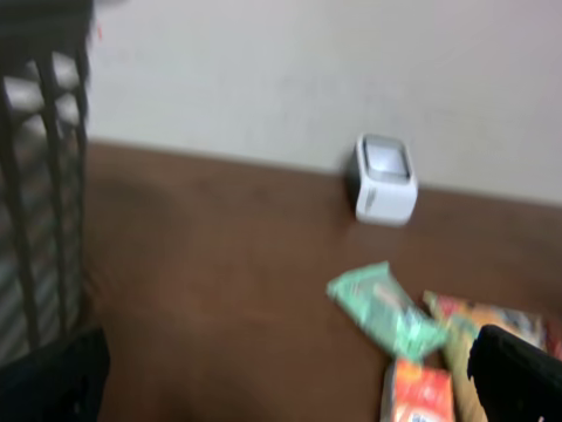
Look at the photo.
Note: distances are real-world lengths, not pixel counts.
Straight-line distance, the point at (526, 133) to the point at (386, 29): 32 cm.
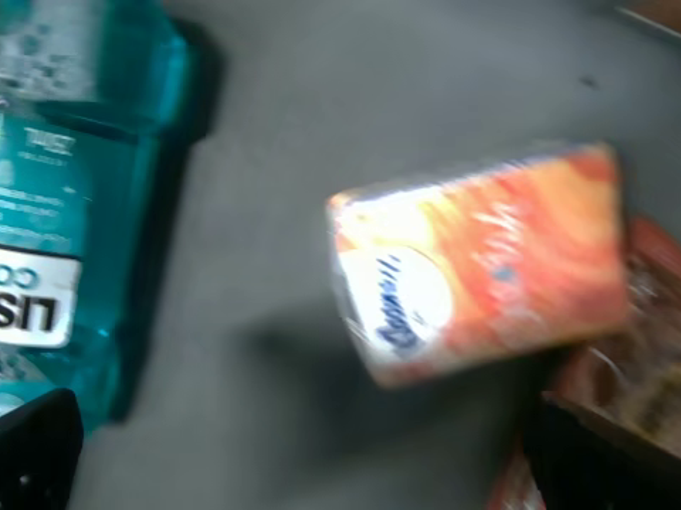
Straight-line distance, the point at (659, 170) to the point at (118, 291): 17 cm.
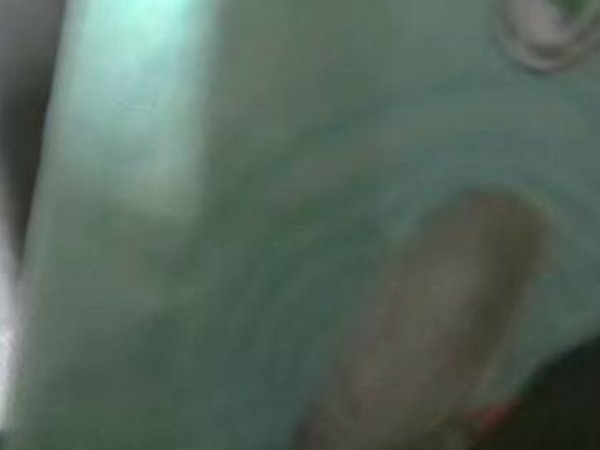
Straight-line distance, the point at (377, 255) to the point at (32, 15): 5 cm.
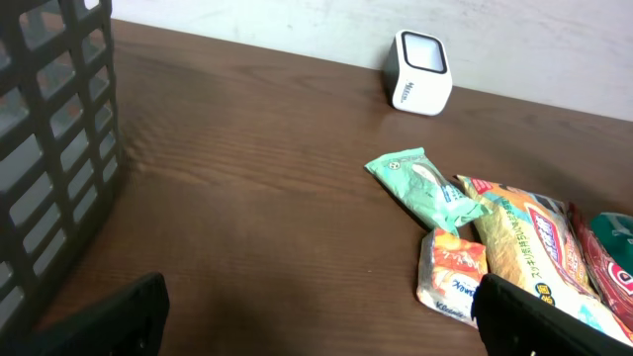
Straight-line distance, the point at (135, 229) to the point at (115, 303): 20 cm.
